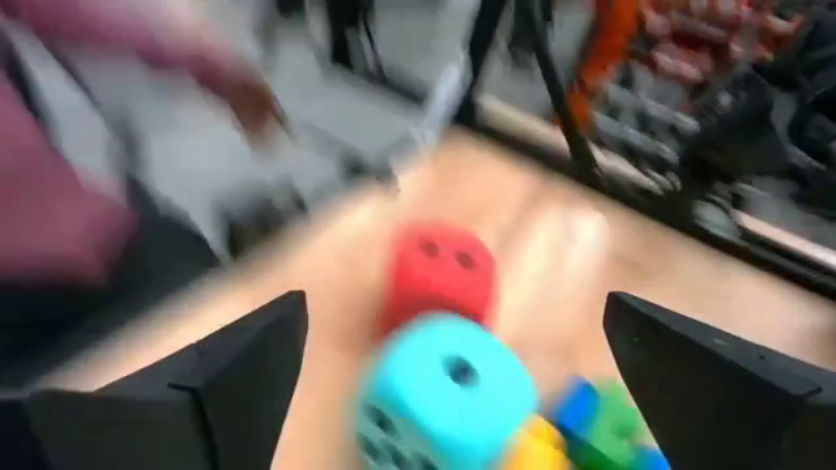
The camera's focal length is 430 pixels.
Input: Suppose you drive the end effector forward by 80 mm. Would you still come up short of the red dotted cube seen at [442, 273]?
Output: Yes
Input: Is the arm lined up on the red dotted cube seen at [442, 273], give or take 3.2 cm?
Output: No
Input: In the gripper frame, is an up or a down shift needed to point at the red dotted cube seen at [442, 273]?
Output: Down
